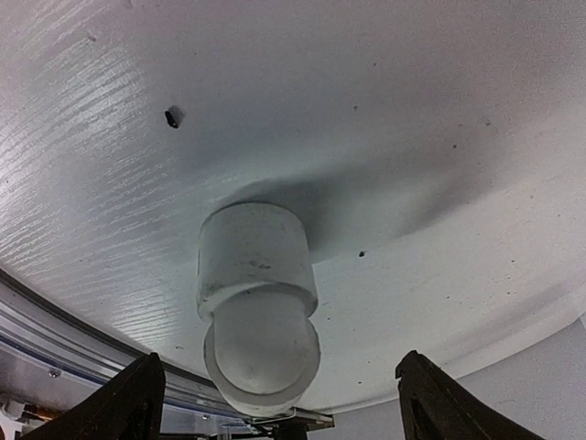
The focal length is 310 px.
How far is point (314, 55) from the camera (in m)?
0.065
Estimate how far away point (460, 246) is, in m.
0.135
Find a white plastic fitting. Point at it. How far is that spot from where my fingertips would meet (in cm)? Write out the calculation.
Where the fingertips would meet: at (286, 372), depth ≈ 9.4 cm
White plastic fitting: at (257, 293), depth ≈ 8.0 cm
Ahead = object depth - fingertip depth = 8.0 - 9.4 = -1.4 cm
Right of the fingertips ≈ -0.8 cm
Down from the fingertips ≈ -3.1 cm
Straight-line distance = √(ahead² + right² + down²) = √((-1.4)² + (-0.8)² + (-3.1)²) = 3.5 cm
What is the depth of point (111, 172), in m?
0.081
